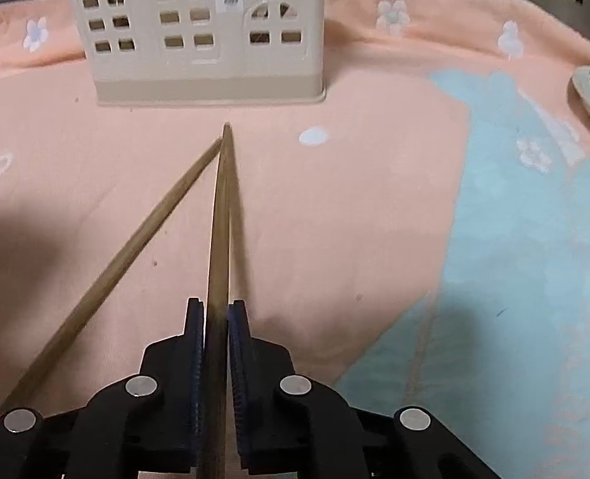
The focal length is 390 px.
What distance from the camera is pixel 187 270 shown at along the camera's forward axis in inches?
6.88

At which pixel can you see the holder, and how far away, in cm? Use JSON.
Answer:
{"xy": [196, 24], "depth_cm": 23.0}

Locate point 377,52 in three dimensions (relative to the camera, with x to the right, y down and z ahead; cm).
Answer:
(9.0, -18.1, 35.3)

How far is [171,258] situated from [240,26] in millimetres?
164

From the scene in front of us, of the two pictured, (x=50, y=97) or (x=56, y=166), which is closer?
(x=56, y=166)

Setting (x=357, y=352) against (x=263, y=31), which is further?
(x=263, y=31)

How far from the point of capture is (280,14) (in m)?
0.230

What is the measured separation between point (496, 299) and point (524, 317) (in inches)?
0.70

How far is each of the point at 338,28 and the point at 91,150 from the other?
276 millimetres

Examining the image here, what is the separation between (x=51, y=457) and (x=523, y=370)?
0.173 meters

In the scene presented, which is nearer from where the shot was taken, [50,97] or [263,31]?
[263,31]

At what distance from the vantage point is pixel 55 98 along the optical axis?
295 mm

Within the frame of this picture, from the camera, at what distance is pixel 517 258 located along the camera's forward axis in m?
0.186

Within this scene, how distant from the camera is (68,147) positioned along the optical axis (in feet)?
0.791

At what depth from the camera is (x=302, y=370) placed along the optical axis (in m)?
0.146

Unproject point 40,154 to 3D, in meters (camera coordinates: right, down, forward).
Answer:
(-0.183, -0.062, 0.235)

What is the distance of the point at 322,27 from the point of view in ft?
0.801

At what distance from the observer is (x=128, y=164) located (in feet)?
0.747
